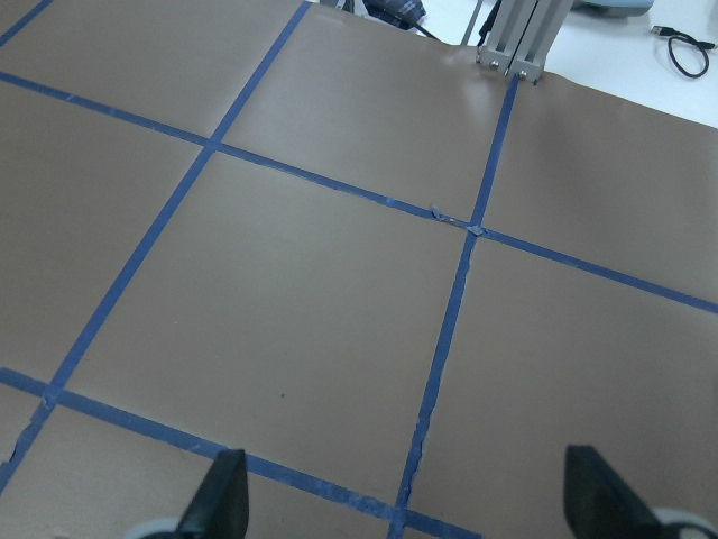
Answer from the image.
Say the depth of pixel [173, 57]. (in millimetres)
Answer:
It's about 517 millimetres away.
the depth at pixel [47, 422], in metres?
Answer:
Roughly 0.337 metres from the viewpoint.
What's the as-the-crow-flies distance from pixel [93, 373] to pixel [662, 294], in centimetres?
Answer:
I get 45.2 centimetres.
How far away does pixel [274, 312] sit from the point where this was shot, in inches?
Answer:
That's 15.5 inches.
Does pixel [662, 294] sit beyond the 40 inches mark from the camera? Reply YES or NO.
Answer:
NO
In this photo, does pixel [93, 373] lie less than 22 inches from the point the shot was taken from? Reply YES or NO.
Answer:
YES
